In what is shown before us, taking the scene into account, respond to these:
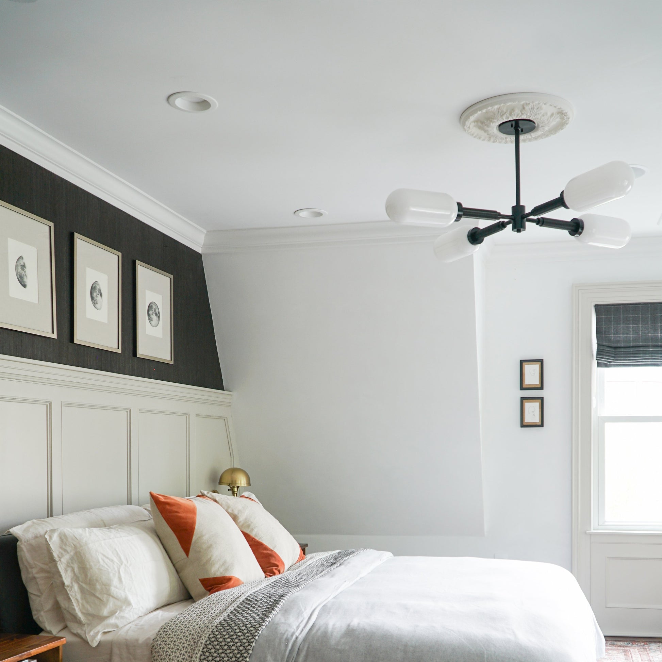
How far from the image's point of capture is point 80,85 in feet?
7.87

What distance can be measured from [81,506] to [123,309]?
1.03 m

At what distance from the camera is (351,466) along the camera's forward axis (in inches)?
187

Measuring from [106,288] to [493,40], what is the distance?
2.17m

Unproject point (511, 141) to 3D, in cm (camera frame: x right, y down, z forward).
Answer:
(75, -79, 282)

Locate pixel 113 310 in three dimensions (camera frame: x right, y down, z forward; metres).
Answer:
(-1.10, -0.10, 3.41)

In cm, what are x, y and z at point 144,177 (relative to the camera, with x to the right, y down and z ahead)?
(-93, -77, 337)

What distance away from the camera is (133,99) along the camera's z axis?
251cm

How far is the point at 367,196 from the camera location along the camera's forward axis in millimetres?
3686

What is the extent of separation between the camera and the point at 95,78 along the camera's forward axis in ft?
7.68

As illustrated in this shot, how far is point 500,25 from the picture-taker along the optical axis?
2018mm

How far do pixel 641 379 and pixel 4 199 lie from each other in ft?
13.5

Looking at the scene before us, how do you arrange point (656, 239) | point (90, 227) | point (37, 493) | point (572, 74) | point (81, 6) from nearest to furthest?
point (81, 6) → point (572, 74) → point (37, 493) → point (90, 227) → point (656, 239)

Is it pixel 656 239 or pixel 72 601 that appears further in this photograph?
pixel 656 239

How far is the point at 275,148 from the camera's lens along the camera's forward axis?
9.86 ft

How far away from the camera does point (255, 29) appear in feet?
6.70

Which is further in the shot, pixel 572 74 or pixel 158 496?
pixel 158 496

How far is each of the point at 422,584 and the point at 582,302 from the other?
271cm

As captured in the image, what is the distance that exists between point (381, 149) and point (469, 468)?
249cm

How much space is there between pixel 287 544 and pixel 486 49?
7.77 ft

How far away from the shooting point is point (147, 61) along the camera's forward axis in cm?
223

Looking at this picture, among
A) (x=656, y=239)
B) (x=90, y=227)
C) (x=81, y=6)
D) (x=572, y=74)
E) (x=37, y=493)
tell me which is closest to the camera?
(x=81, y=6)
